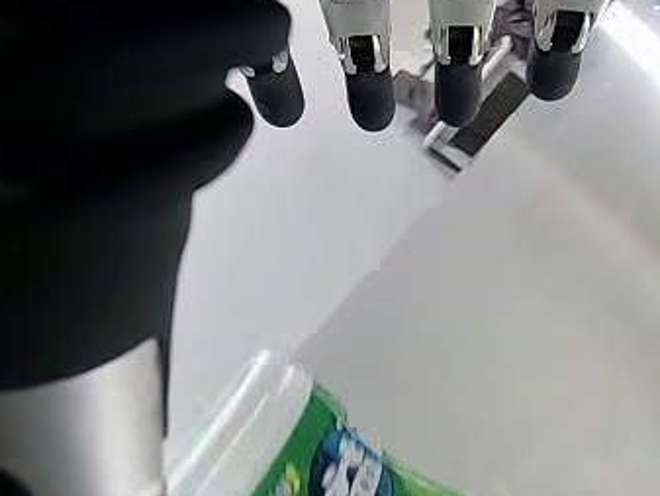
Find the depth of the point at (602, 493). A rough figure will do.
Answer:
Around 19 cm.
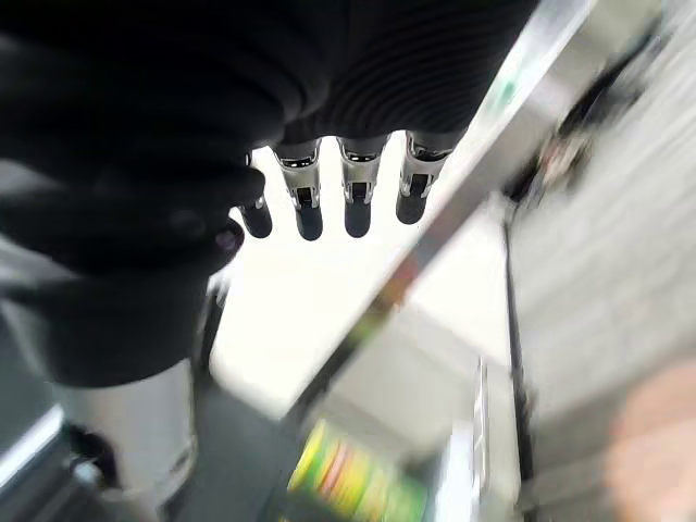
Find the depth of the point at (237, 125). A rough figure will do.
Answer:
Around 5 cm.
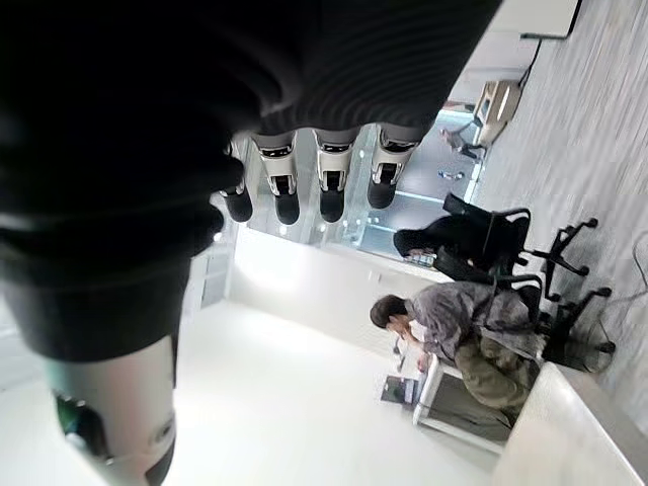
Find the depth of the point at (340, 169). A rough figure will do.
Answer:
Around 15 cm.
